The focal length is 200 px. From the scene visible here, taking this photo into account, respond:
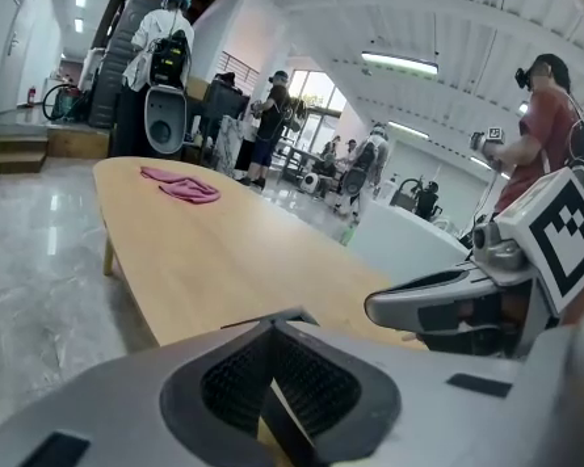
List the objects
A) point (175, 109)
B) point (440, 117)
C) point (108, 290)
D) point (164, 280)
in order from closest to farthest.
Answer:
point (164, 280) → point (108, 290) → point (175, 109) → point (440, 117)

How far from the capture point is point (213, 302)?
0.684 feet

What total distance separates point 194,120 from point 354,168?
237.1cm

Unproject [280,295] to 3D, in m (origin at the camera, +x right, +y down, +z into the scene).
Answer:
(-0.016, 0.087, 0.270)

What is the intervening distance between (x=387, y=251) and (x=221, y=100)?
9.545ft

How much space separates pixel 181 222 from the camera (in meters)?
0.325

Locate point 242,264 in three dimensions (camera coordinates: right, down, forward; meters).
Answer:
(-0.076, 0.048, 0.297)

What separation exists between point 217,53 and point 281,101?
3.929 feet

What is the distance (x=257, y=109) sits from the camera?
2.146 m

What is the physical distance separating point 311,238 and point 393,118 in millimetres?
5712

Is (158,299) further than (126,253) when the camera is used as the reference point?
No

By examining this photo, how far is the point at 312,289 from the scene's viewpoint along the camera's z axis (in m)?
0.316

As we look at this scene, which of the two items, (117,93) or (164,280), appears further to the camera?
(117,93)

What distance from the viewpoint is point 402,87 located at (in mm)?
3309

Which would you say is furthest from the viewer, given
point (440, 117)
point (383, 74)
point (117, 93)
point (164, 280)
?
point (440, 117)

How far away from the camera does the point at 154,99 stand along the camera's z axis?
0.976m

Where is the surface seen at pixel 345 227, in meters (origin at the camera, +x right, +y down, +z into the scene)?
(0.737, -0.079, 2.694)

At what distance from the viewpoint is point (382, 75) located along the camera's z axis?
3208mm

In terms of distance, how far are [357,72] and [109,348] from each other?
5.292 meters

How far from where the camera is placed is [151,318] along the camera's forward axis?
0.505 ft

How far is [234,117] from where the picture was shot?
9.120 ft

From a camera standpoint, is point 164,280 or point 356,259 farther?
point 356,259

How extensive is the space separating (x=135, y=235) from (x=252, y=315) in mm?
206
